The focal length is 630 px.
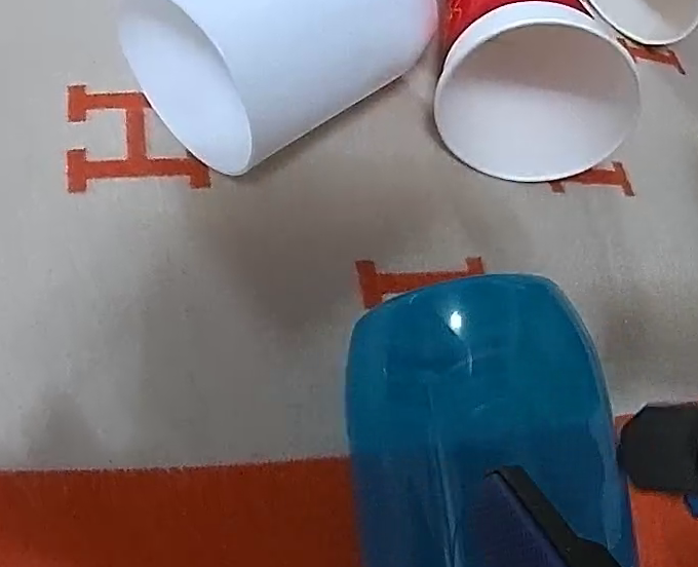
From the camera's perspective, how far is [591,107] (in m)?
0.204

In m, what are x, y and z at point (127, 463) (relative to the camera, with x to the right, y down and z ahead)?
(-0.057, 0.048, 0.156)

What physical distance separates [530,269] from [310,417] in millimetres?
94

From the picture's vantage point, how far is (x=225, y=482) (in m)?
0.161

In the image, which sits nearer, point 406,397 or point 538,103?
point 406,397

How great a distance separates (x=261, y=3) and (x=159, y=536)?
14.5 cm

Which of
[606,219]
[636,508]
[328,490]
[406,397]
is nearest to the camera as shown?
[406,397]

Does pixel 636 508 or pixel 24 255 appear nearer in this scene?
pixel 24 255

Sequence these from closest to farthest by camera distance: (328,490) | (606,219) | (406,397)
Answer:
(406,397) → (328,490) → (606,219)

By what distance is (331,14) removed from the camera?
0.172 metres

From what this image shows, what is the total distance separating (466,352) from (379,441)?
29 millimetres

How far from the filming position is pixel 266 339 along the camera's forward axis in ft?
0.589

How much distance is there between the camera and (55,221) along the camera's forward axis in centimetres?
17.5

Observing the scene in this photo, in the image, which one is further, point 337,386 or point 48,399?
point 337,386

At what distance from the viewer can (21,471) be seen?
146 mm

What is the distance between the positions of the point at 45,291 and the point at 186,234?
0.045 m

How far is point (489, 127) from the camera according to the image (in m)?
0.214

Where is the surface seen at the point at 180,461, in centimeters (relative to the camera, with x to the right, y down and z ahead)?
(-4.4, 4.8, 16.0)

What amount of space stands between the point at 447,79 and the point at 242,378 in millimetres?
109

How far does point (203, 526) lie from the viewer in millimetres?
155

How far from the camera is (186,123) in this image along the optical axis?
0.192 m

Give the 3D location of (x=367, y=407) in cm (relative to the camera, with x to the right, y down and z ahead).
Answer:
(0.5, 2.9, 14.8)

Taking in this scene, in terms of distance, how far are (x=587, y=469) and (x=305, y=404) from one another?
0.080 m
